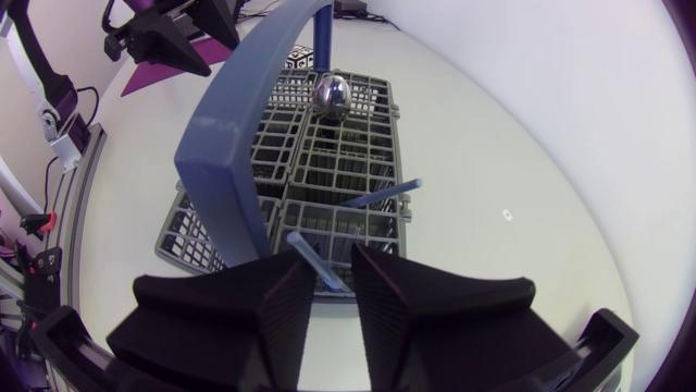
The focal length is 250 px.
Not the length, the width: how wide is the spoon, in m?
approx. 0.030 metres
